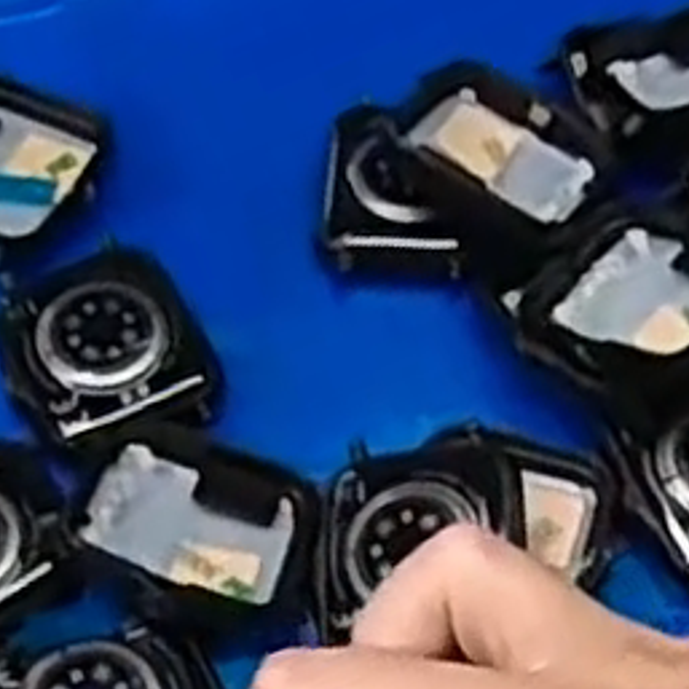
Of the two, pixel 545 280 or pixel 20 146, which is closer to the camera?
pixel 545 280

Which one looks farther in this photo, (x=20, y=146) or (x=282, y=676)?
(x=20, y=146)

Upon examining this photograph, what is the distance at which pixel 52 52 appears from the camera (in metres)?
0.36

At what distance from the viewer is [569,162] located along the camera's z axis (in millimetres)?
337

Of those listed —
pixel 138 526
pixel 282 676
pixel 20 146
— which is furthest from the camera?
pixel 20 146

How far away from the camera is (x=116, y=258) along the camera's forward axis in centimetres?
32.4

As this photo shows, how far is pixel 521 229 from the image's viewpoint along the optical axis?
0.32 metres

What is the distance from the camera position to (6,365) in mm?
307

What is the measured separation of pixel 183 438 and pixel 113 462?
0.046ft

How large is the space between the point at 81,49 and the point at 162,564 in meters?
0.14

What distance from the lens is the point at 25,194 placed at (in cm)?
34.0

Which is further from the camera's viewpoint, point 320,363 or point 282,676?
point 320,363

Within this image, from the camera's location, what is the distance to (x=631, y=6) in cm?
36.8

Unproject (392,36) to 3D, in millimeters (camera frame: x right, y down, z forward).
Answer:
(11, -70, 374)

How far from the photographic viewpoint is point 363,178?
0.33 meters

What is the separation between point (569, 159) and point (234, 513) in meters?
0.10

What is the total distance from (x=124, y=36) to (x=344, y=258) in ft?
0.27

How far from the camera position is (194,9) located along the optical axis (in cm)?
38.0

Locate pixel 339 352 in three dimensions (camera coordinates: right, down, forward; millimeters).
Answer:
(-1, 2, 323)

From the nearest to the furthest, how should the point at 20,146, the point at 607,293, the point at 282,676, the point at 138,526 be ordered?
the point at 282,676 → the point at 138,526 → the point at 607,293 → the point at 20,146

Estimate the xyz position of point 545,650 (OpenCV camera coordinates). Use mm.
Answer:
(29, 44, 231)

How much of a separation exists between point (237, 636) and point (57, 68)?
0.479 ft

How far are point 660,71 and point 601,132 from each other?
1.19 inches
